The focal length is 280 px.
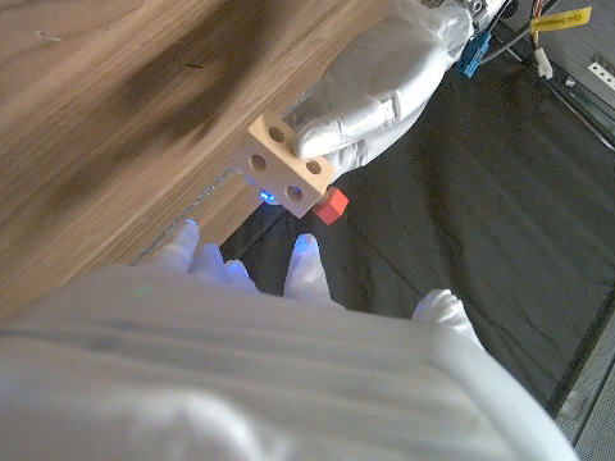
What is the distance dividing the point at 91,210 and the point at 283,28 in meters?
0.27

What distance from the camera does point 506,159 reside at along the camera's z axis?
887 mm

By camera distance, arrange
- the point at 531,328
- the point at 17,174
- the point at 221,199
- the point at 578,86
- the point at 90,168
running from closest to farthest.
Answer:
the point at 17,174
the point at 90,168
the point at 221,199
the point at 531,328
the point at 578,86

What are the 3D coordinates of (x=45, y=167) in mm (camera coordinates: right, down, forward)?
(-192, -43, 192)

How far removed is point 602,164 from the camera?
3.076 feet

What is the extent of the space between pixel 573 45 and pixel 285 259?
2.05 meters

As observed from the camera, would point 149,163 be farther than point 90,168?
Yes

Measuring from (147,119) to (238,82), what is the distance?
0.377 feet

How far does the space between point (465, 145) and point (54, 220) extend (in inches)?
37.65

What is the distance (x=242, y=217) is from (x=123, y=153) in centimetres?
41.4

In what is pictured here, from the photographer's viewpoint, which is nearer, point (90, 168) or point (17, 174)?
point (17, 174)

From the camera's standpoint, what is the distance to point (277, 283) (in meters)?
0.67

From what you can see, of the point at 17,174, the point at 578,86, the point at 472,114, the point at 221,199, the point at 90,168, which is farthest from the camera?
the point at 578,86

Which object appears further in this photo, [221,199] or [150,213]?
[221,199]

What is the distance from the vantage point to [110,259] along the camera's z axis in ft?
1.08

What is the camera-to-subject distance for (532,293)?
79.3cm

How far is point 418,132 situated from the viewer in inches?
33.88

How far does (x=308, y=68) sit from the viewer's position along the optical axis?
17.08 inches

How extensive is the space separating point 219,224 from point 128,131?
0.34m

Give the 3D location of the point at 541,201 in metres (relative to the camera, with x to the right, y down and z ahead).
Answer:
(0.646, -0.072, 0.870)

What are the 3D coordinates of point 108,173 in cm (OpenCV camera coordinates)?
(-18.2, -4.8, 24.4)

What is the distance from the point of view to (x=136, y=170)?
27.1 cm

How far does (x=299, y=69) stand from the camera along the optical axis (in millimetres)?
409
